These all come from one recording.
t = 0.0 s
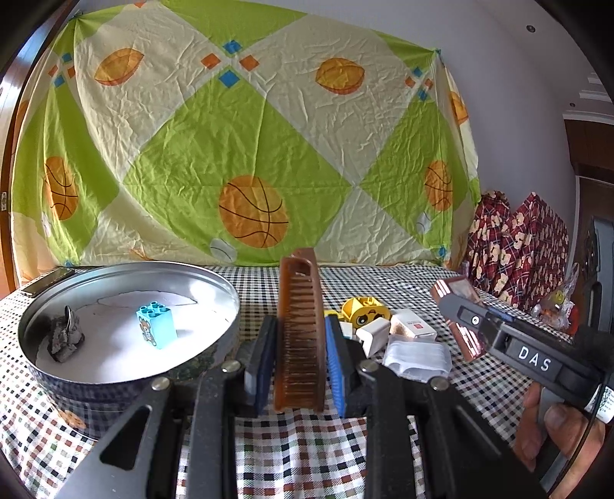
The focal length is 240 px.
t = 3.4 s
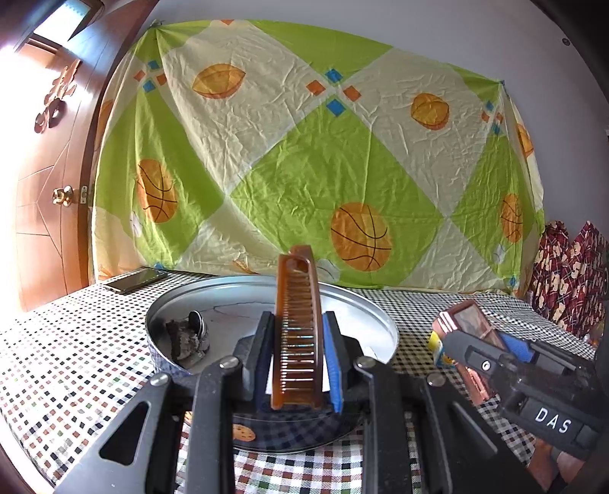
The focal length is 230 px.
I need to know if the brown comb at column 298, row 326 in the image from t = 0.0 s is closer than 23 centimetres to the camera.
yes

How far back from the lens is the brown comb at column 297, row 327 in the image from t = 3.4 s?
Depth: 11.5 centimetres.

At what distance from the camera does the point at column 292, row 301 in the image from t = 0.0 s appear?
Somewhere near 12.6 centimetres.

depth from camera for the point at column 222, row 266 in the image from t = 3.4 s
About 54.9 centimetres from the camera.

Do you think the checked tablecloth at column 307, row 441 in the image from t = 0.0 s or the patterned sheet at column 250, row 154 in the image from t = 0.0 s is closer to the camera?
The closer one is the checked tablecloth.

